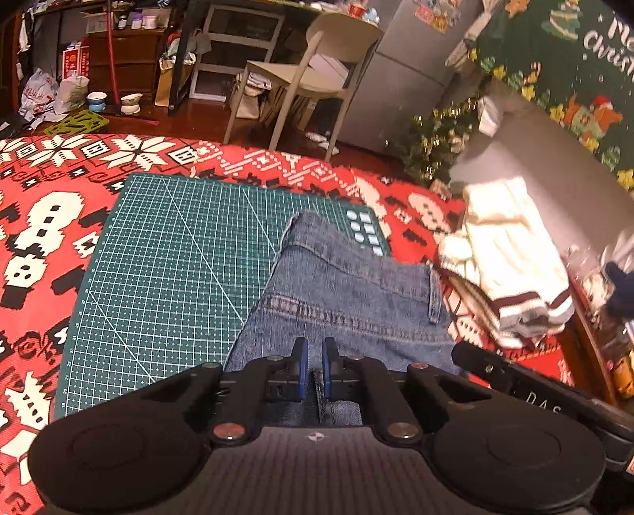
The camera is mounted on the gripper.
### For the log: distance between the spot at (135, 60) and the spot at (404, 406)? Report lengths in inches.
74.7

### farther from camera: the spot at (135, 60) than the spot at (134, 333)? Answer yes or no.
Yes.

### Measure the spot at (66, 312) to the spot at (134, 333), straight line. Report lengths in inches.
2.5

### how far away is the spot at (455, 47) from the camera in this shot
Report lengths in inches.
44.5

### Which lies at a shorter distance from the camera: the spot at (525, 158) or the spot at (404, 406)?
spot at (404, 406)

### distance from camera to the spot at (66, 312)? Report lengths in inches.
6.4

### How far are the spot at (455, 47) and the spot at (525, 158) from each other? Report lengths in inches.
30.4

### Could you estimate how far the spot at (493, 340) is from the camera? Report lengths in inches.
12.0

